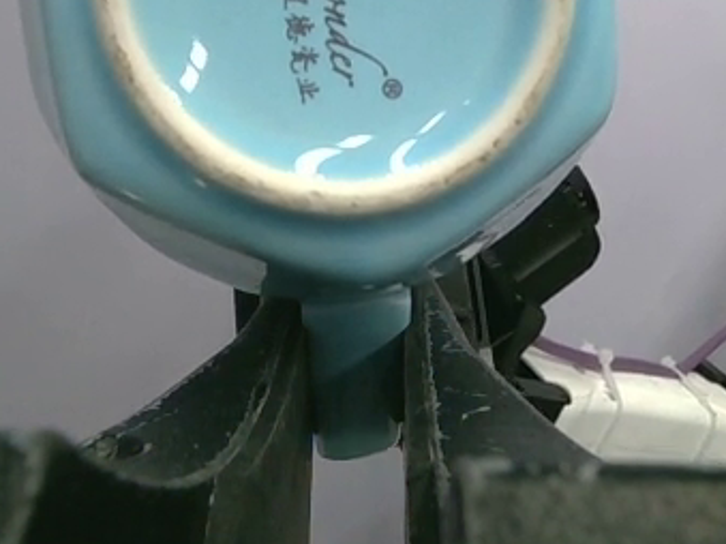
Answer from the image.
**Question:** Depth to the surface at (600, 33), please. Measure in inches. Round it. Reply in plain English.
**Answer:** The surface at (600, 33) is at a depth of 3 inches.

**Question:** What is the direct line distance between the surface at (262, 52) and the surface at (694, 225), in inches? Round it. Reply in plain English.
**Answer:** Between the surface at (262, 52) and the surface at (694, 225), the distance is 29 inches.

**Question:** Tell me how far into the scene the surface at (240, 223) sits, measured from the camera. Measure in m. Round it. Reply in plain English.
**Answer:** The z-distance from the camera to the surface at (240, 223) is 0.09 metres.

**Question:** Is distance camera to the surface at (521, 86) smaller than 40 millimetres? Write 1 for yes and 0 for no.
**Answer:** 0

